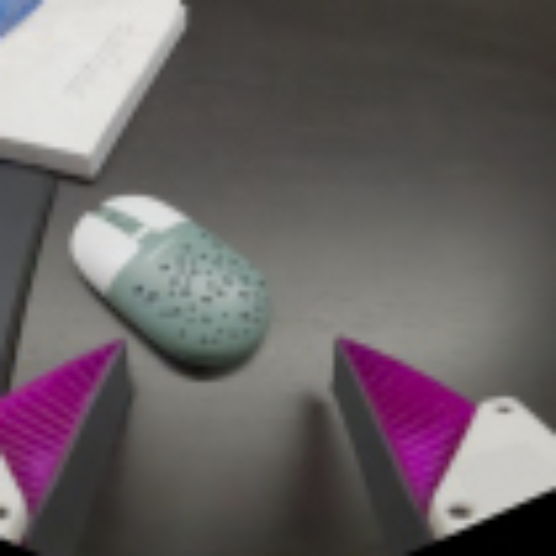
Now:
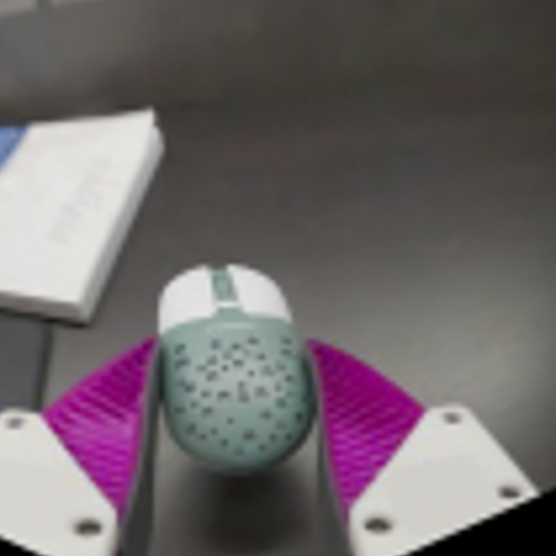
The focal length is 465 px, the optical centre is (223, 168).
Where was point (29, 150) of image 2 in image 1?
[49, 10]
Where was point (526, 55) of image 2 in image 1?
[548, 25]
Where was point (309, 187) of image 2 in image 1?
[329, 90]
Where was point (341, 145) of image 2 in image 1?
[362, 59]
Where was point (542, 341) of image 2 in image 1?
[538, 281]
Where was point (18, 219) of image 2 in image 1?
[33, 72]
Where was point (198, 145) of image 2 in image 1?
[221, 33]
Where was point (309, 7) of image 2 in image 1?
out of view
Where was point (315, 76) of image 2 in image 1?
out of view
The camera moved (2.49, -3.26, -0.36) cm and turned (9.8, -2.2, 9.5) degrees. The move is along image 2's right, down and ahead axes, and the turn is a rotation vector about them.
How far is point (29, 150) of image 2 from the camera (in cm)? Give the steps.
Match in image 1: (49, 10)
Lens distortion: too large to triangulate
Estimated depth ≈ 42.3 cm
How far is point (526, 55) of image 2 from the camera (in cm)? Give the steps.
Match in image 1: (548, 25)
Lens distortion: too large to triangulate
Estimated depth ≈ 54.3 cm
